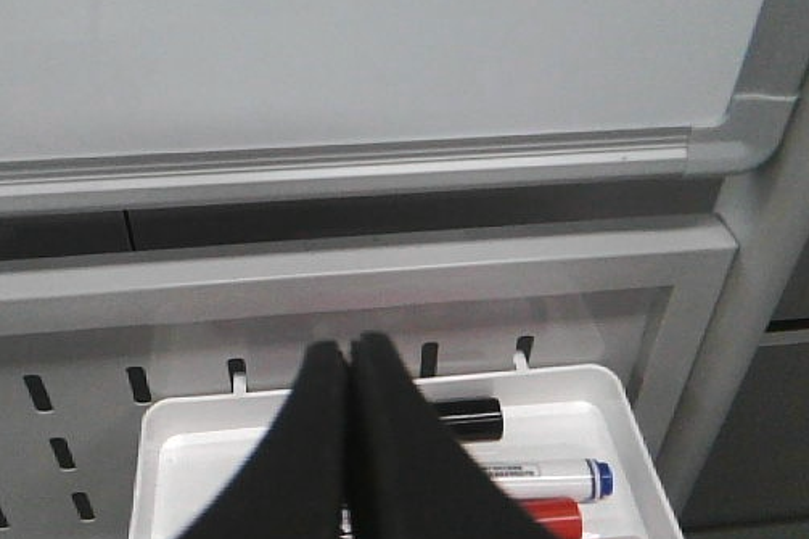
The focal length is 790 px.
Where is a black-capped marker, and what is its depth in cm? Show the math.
Location: (475, 419)
Edges: (466, 400), (470, 441)
Size in the image = √((470 − 466)² + (441 − 400)²) = 41 px
True size ≈ 1.8 cm
Distance = focal length × true size ÷ size in the image = 790 × 1.8 ÷ 41 = 34.7 cm
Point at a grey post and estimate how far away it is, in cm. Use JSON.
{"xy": [798, 135], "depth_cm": 28.2}
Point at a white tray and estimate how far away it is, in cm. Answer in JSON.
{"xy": [179, 432], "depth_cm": 35.8}
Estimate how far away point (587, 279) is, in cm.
32.1
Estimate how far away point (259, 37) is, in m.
0.258
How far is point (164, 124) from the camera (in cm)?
27.5
